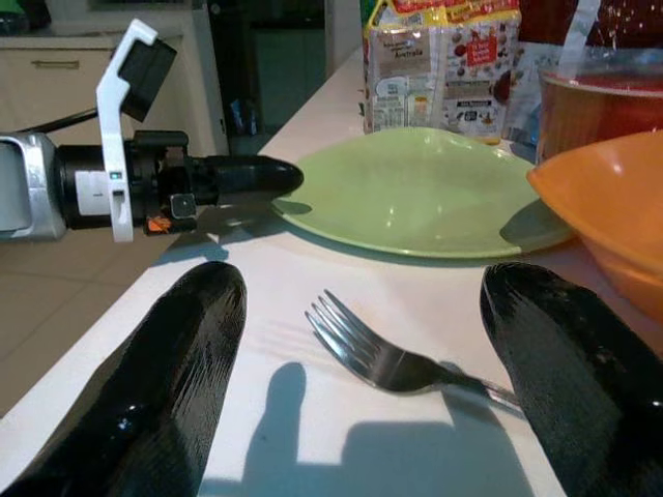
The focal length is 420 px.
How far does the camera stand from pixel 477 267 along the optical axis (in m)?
0.241

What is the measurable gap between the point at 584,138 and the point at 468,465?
265 millimetres

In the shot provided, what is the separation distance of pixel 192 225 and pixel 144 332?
174 millimetres

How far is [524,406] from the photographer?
0.086 meters

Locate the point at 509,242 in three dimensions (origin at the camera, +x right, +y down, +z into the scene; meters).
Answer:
(0.108, 0.000, 0.253)

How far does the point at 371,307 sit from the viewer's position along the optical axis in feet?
0.702

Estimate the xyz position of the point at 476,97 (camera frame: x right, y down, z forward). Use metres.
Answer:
(0.142, -0.142, 0.409)

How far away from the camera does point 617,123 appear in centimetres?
28.6

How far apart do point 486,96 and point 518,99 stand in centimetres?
3.9

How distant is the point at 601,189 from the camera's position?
25.1cm

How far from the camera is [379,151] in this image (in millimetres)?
396

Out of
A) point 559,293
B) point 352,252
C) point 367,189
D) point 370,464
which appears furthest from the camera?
point 367,189

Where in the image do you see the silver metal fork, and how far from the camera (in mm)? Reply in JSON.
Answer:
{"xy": [388, 358], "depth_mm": 182}

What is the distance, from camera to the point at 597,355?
0.063 metres

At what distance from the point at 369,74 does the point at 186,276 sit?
1.240 feet

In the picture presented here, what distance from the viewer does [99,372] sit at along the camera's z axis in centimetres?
6.3

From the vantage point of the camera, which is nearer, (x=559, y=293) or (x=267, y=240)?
(x=559, y=293)

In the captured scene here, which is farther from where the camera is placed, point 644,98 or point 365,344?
point 644,98
